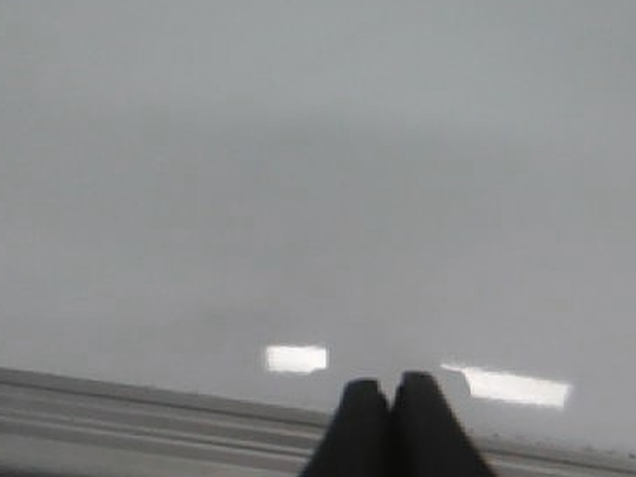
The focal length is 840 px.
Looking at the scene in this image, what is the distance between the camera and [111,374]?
19.0 centimetres

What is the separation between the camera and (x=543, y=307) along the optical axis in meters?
0.184

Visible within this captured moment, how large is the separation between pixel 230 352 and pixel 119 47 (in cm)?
6.9

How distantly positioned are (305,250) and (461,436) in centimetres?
9.2

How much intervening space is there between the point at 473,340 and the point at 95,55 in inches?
3.98

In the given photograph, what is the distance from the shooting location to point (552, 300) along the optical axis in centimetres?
18.3

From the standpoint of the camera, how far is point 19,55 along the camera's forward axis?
182 millimetres

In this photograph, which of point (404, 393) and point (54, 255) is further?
point (54, 255)

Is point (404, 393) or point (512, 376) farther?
point (512, 376)

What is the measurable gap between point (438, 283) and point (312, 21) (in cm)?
6.3

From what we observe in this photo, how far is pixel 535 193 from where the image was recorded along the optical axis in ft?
0.584

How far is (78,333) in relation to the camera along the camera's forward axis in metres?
0.189

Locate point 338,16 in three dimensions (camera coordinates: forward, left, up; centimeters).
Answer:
(17.8, -0.4, 4.7)

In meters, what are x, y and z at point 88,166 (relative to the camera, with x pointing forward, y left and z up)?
(0.182, 0.048, 0.015)

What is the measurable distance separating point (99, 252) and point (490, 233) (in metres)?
0.084

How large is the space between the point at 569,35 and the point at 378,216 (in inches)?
2.23

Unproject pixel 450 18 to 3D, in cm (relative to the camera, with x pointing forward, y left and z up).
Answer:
(17.7, -2.8, 4.7)

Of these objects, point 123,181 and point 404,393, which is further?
point 123,181

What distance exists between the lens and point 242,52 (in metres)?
0.179

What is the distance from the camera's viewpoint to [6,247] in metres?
0.187

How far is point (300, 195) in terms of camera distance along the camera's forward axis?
7.11 inches
